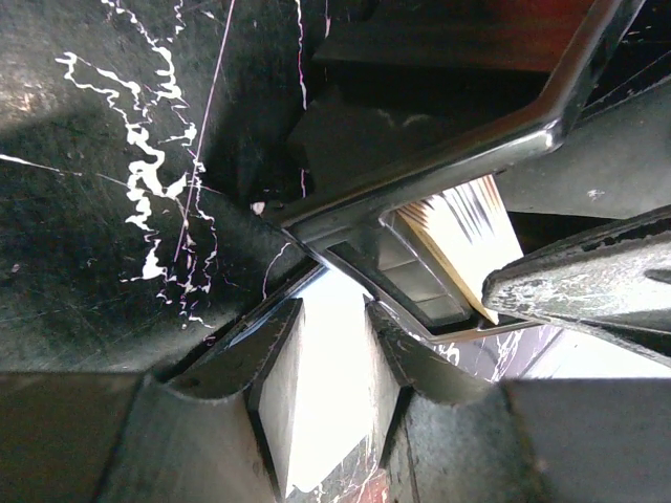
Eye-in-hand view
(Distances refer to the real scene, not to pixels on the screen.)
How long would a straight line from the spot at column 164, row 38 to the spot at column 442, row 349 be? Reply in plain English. About 247 mm.
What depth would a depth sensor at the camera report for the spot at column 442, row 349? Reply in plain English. That's 281 mm.
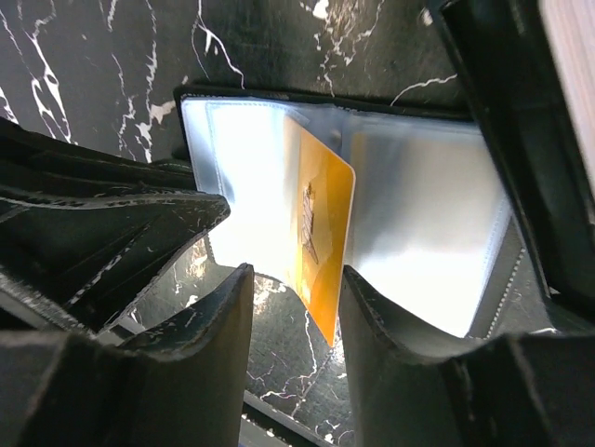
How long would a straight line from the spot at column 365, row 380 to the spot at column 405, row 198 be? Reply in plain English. About 85 mm.
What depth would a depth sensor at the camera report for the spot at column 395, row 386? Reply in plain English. That's 60 mm.
